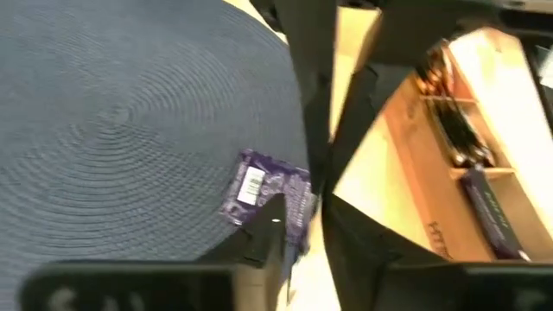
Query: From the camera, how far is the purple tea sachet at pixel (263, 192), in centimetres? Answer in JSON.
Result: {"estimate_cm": 22.9}
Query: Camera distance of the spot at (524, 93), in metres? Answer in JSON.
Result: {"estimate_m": 0.393}
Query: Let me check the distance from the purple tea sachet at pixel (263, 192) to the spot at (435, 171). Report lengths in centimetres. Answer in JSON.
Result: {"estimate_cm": 14.8}
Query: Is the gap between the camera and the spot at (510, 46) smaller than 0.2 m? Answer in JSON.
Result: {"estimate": false}
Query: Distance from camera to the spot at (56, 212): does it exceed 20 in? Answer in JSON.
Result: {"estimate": false}
